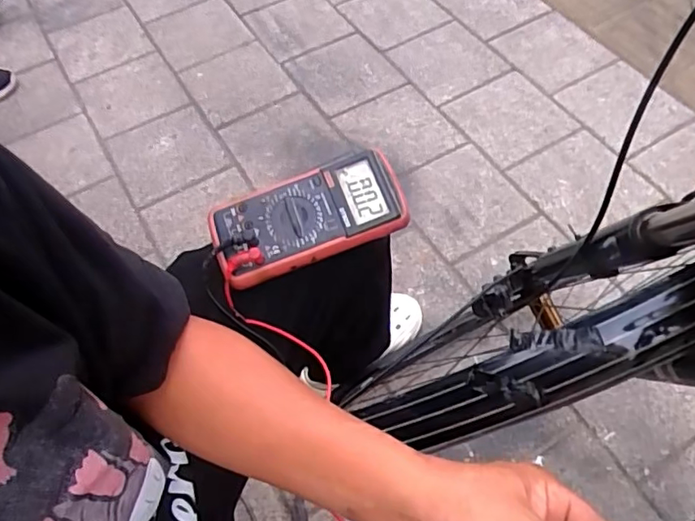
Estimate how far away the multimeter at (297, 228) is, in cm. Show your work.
Edge pixels: (217, 254), (400, 185)
True size: about 18.7 cm
Size in pixels = sqrt((400 - 217)^2 + (254 - 185)^2) = 196 px
Focal length: about 550 px
Depth = focal length * true size / size in pixels = 550 * 18.7 / 196 = 52.5 cm
